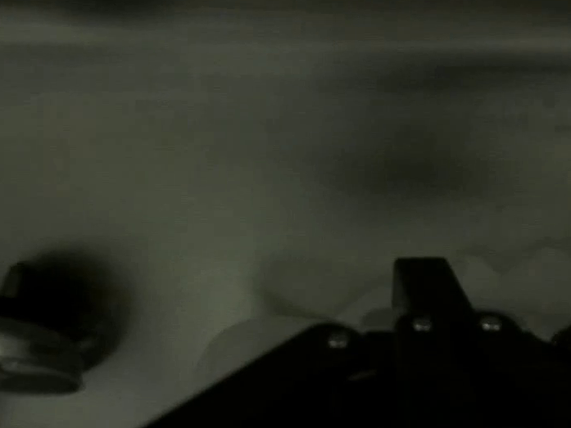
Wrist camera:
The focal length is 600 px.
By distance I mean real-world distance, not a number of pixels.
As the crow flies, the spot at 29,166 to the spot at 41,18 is 6 centimeters.
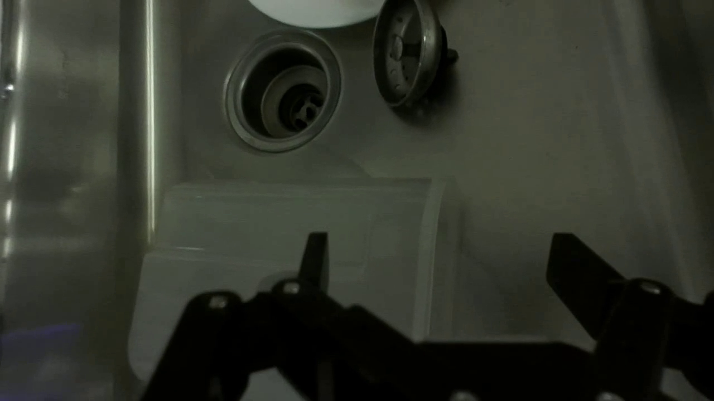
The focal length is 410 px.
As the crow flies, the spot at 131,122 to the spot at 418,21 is 27 centimeters.
